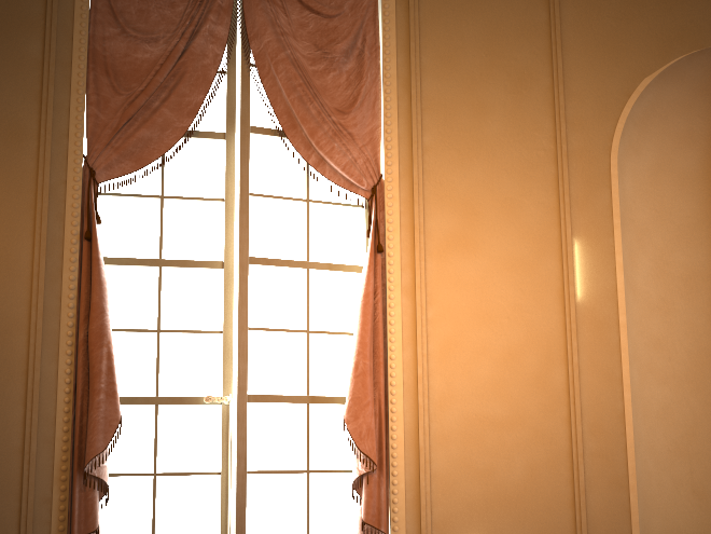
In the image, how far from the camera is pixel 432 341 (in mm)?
4192

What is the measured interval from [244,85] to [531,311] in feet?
5.53

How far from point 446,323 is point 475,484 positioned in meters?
0.72

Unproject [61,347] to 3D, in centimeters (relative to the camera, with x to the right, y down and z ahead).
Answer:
(-119, 33, 395)

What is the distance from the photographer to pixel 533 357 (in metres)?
4.11

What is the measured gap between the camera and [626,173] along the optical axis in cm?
432

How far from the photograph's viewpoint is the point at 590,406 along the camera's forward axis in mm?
4001

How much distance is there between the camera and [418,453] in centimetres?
408

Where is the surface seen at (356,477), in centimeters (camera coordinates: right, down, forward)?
(0, 90, 404)

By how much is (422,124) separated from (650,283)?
1271 mm

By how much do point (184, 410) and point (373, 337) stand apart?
89 centimetres

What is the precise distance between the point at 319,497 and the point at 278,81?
1.89 m

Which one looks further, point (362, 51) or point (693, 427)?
point (362, 51)

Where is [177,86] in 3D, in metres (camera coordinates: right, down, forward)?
(-0.78, -0.79, 4.34)

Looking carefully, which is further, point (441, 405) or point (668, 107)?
point (668, 107)

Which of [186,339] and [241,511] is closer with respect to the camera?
[241,511]

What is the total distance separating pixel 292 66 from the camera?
14.7ft

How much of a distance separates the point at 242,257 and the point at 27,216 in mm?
903

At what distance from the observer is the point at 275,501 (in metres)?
4.13

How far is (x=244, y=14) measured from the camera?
4.56 metres

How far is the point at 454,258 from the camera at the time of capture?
14.0 feet
